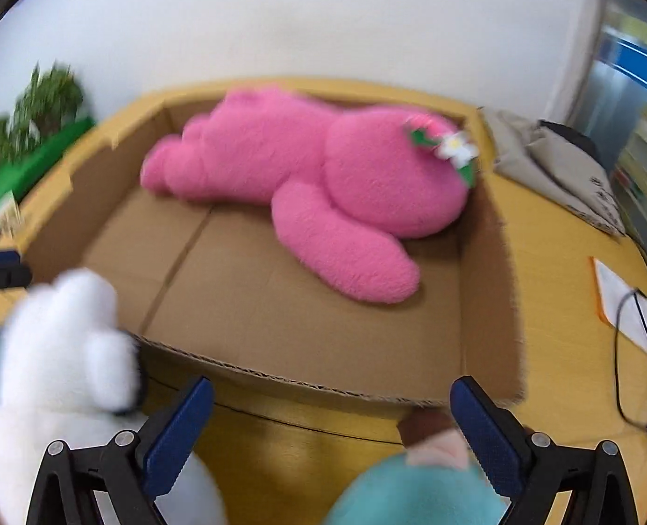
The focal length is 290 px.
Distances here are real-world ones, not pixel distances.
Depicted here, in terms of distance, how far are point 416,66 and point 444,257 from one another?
0.62m

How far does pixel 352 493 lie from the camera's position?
0.10 meters

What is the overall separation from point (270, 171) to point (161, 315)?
6.16 inches

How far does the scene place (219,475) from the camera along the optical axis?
5.77 inches

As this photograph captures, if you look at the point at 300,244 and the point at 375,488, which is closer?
the point at 375,488

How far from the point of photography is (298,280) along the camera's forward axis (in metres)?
0.24

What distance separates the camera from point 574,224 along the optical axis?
0.33 metres

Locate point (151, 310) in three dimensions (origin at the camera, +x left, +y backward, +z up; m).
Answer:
(0.156, -0.223, -0.039)

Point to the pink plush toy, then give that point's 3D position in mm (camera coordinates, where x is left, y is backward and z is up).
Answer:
(308, 181), at (13, -235, 68)

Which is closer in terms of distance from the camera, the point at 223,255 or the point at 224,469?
the point at 224,469

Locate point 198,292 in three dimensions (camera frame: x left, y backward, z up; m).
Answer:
(0.111, -0.236, -0.024)

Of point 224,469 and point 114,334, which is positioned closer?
point 114,334

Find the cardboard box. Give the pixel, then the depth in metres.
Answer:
(490, 298), 0.177 metres

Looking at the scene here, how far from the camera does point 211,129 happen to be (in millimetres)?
241

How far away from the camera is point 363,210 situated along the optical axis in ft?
0.73

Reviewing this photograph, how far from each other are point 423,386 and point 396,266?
93 millimetres

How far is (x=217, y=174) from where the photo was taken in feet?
0.83

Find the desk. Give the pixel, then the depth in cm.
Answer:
[555,251], 28.3 cm

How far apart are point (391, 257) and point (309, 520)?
0.657ft

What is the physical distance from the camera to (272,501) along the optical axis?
0.14m
